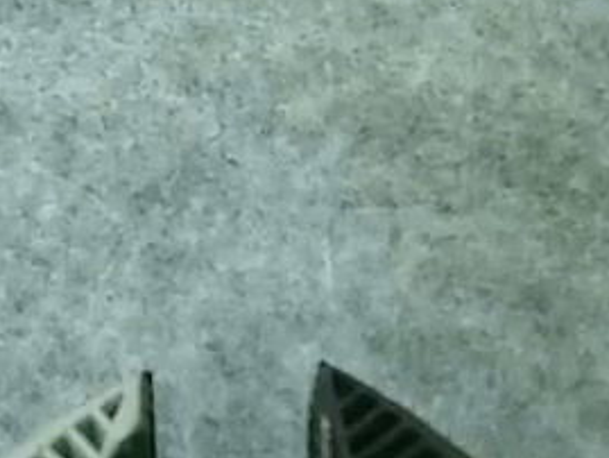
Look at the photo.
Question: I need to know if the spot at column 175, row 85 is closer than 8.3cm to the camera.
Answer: no

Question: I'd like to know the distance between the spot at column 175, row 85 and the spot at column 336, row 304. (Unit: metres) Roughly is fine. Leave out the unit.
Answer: 0.04

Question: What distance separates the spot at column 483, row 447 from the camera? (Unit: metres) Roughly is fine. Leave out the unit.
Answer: 0.16

